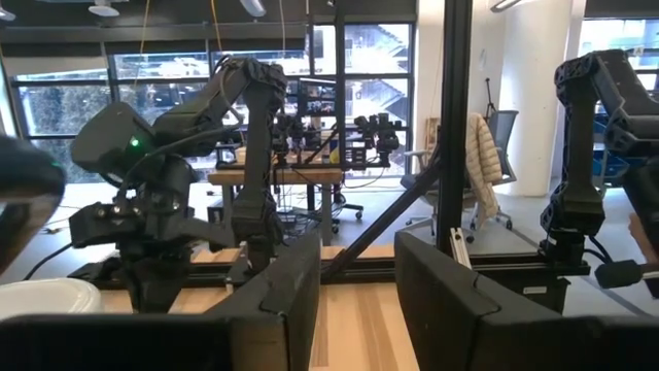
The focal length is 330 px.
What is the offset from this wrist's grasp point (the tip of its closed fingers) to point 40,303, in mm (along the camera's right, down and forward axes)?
(-188, 51, 92)

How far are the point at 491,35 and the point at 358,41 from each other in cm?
164.5

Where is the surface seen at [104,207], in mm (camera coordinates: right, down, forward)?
(-221, 18, 322)

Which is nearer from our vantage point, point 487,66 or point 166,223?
point 166,223

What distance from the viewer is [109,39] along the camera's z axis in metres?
4.195

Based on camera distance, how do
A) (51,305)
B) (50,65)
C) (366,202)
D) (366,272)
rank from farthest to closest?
(50,65) → (366,202) → (366,272) → (51,305)

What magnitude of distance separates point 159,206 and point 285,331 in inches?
13.79

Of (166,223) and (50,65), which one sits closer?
(166,223)

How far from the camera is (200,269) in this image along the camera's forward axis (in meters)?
0.690

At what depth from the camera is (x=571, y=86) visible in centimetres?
58.4

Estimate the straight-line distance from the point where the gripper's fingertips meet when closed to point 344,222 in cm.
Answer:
340.9

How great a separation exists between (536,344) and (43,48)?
585.9 cm

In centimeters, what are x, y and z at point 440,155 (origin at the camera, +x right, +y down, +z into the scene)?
(19.2, -6.0, 59.1)

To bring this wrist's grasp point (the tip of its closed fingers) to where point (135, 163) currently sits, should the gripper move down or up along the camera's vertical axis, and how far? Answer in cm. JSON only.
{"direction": "up", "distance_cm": 4.5}

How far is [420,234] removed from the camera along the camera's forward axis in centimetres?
298.8

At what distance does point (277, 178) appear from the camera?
195.5 cm

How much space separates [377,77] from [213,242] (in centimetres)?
439.9

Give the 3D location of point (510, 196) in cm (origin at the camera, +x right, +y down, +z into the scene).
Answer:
(228.4, 9.8, 424.5)

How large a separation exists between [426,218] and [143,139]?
319.7 centimetres

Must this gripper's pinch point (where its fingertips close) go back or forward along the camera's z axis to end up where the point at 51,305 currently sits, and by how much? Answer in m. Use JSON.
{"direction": "forward", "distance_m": 0.090}

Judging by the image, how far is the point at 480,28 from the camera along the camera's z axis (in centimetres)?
411.4

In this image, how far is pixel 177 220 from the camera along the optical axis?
0.358 m

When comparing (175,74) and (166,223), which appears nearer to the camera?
(166,223)

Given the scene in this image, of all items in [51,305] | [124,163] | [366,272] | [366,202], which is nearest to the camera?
[51,305]

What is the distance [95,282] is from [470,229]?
123.43 inches

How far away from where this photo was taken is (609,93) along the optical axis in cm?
51.1

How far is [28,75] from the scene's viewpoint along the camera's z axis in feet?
14.036
